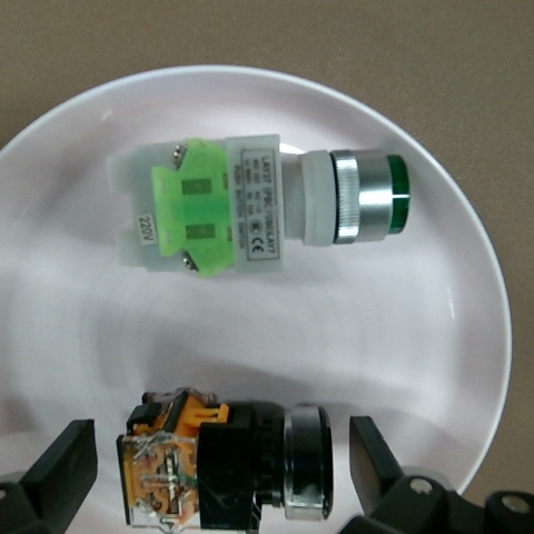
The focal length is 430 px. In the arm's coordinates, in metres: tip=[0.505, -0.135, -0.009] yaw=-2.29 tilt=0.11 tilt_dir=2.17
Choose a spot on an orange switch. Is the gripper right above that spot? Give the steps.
Orange switch: pixel (225, 461)
Where the gripper would land: (222, 425)
Gap right in the picture ≈ 0.004 m
Gap up in the picture ≈ 0.008 m (measured parallel to the ground, though from here the point appears below the landing spot)
Picture right, in the arm's axes = (cos(yaw), sin(yaw)) = (cos(-2.29), sin(-2.29)) = (-0.659, -0.752)
Picture up, in the arm's axes = (-sin(yaw), cos(yaw)) = (0.752, -0.659)
Move = gap right × picture right + gap up × picture up = 0.004 × (-0.659, -0.752) + 0.008 × (0.752, -0.659) = (0.003, -0.008) m
Target = tip + move = (0.505, -0.135) + (0.003, -0.008) = (0.508, -0.143) m
Distance to move = √(0.003² + (-0.008)²) = 0.009 m
Lined up (within 0.02 m)? 0.009 < 0.02, so yes
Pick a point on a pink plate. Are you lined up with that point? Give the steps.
Pink plate: pixel (25, 335)
Where the gripper would land: (222, 425)
Gap right in the picture ≈ -0.069 m
Gap up in the picture ≈ 0.038 m
Picture right, in the arm's axes = (cos(yaw), sin(yaw)) = (cos(-2.29), sin(-2.29)) = (-0.659, -0.752)
Picture up, in the arm's axes = (-sin(yaw), cos(yaw)) = (0.752, -0.659)
Move = gap right × picture right + gap up × picture up = -0.069 × (-0.659, -0.752) + 0.038 × (0.752, -0.659) = (0.074, 0.027) m
Target = tip + move = (0.505, -0.135) + (0.074, 0.027) = (0.579, -0.108) m
Distance to move = √(0.074² + 0.027²) = 0.079 m
Lined up (within 0.02 m)? 0.079 ≥ 0.02, so no
